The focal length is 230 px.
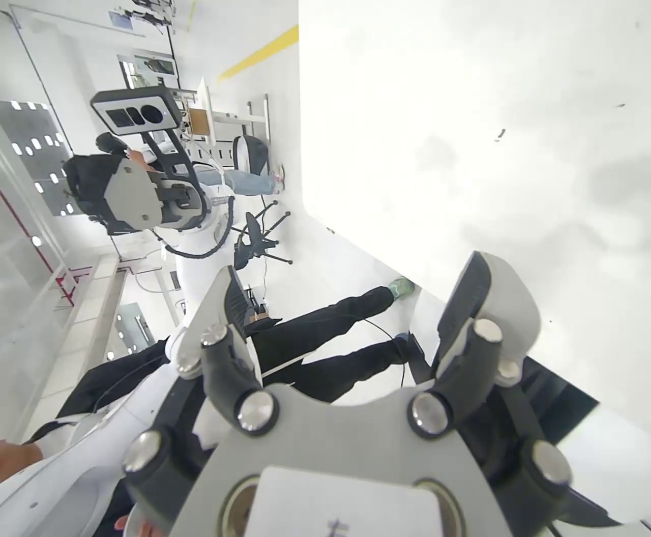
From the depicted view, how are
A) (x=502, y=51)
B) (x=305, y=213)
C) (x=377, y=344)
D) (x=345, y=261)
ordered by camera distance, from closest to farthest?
1. (x=502, y=51)
2. (x=377, y=344)
3. (x=345, y=261)
4. (x=305, y=213)

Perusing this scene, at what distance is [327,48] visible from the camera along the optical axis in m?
0.417

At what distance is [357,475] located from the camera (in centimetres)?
5.0

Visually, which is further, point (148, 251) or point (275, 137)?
point (148, 251)

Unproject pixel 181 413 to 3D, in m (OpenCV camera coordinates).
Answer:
(-0.049, 0.049, 0.068)

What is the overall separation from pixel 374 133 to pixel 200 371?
376 millimetres

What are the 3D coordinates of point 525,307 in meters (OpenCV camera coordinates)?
(0.061, 0.019, 0.076)

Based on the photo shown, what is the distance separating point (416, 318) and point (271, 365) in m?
0.552

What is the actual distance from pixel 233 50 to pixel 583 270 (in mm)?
4331

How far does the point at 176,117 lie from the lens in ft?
0.817

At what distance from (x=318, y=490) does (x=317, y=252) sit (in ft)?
7.332

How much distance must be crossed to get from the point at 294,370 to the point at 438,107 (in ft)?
2.991

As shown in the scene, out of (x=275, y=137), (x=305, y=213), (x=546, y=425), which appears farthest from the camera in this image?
(x=275, y=137)

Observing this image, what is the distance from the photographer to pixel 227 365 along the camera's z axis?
7.3 centimetres

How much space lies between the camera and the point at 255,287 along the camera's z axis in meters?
4.526

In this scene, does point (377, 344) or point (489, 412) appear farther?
point (377, 344)

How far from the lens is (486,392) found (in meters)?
0.063

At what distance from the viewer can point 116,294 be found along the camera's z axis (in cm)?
509.3

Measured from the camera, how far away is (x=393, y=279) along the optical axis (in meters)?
1.436

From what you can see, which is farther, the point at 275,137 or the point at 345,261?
the point at 275,137

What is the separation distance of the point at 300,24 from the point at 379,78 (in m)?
0.300

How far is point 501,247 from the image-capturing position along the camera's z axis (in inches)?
9.43

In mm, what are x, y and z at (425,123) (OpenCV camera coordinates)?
(102, -161, 284)
